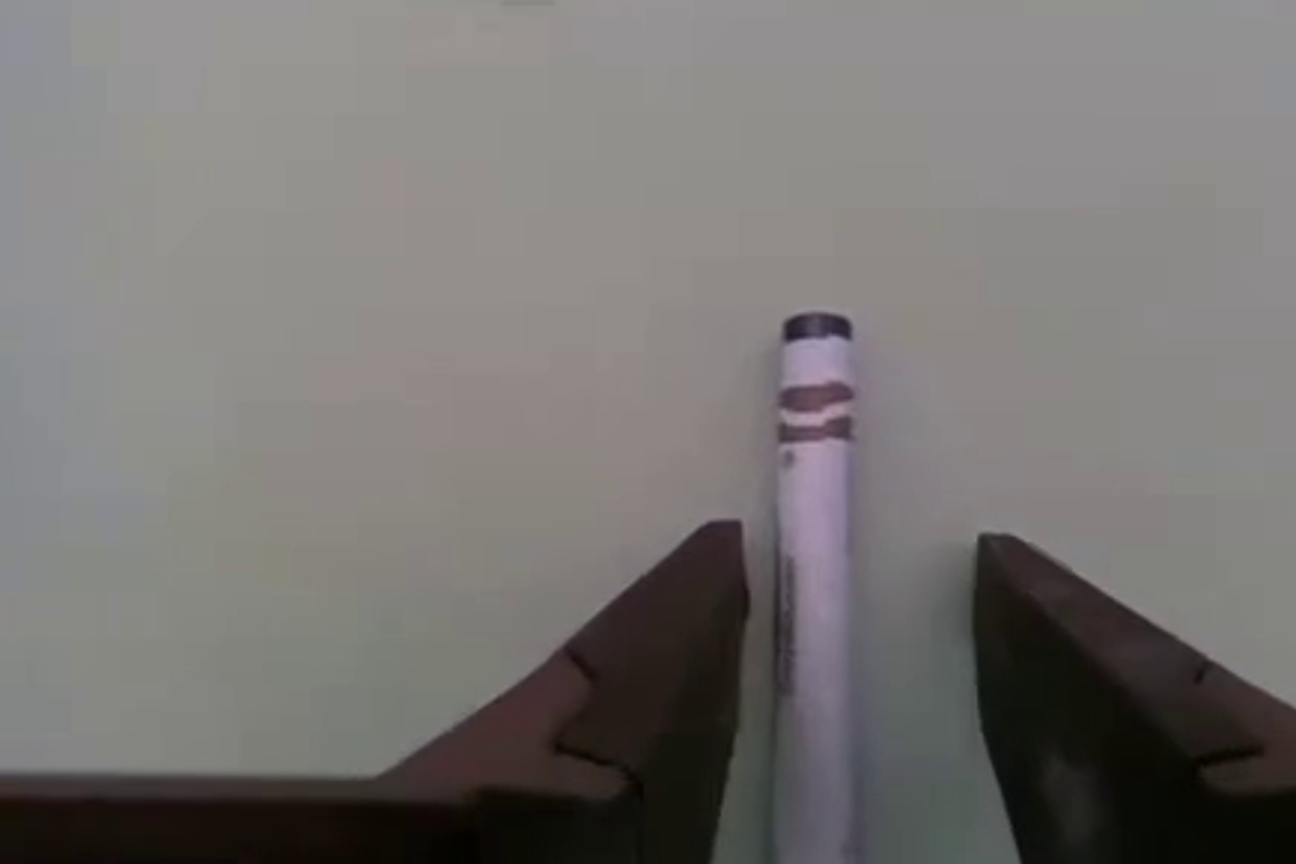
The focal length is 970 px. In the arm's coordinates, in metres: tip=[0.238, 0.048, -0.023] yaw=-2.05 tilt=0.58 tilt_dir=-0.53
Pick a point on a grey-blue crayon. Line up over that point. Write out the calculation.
Grey-blue crayon: at (811, 591)
Going straight down, the gripper lands at: (850, 580)
Error right in the picture ≈ -0.005 m
Error up in the picture ≈ -0.001 m
Picture right, in the arm's axes = (cos(yaw), sin(yaw)) = (cos(-2.05), sin(-2.05)) = (-0.461, -0.887)
Picture up, in the arm's axes = (-sin(yaw), cos(yaw)) = (0.887, -0.461)
Move = error right × picture right + error up × picture up = -0.005 × (-0.461, -0.887) + (-0.001) × (0.887, -0.461) = (0.001, 0.005) m
Target = tip + move = (0.238, 0.048) + (0.001, 0.005) = (0.239, 0.053) m
Length of the move = √(0.001² + 0.005²) = 0.005 m
Lined up already (within 0.02 m)? 0.005 < 0.02, so yes
